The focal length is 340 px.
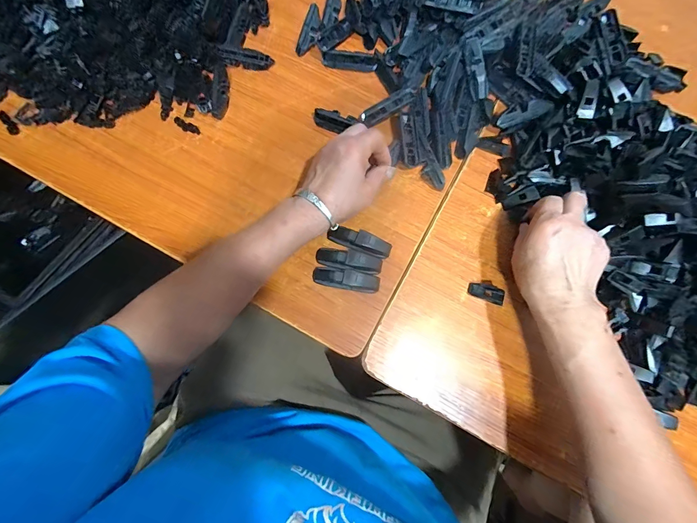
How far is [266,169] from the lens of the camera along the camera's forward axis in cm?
43.6

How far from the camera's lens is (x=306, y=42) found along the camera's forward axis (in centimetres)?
46.6

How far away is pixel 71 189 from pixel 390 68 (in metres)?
0.43

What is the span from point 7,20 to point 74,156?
0.603 ft

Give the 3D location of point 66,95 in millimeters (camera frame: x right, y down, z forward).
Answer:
(-355, -209, 432)

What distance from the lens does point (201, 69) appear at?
0.44m

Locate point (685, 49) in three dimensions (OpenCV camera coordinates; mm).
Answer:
(489, -308, 499)

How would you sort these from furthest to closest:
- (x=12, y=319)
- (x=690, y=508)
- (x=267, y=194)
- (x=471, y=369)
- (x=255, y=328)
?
1. (x=12, y=319)
2. (x=255, y=328)
3. (x=267, y=194)
4. (x=471, y=369)
5. (x=690, y=508)

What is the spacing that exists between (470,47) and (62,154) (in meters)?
0.53

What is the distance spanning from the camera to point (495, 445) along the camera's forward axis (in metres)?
0.37

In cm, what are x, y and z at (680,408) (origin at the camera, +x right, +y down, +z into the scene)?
(37.1, 16.4, 38.4)

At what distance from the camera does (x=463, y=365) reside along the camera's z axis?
393 millimetres

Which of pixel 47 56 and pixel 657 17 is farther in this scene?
pixel 657 17

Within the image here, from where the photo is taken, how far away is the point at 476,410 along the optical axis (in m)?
0.38

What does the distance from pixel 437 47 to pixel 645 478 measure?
1.593 ft

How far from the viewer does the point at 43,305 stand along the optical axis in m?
0.68

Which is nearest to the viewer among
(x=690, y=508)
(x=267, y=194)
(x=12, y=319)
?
(x=690, y=508)

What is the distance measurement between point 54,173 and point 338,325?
391mm

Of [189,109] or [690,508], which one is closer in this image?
[690,508]

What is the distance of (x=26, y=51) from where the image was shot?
1.424 feet

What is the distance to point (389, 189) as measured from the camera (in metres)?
0.43

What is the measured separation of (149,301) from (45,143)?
311 mm

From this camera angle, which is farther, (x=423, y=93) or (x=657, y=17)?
(x=657, y=17)
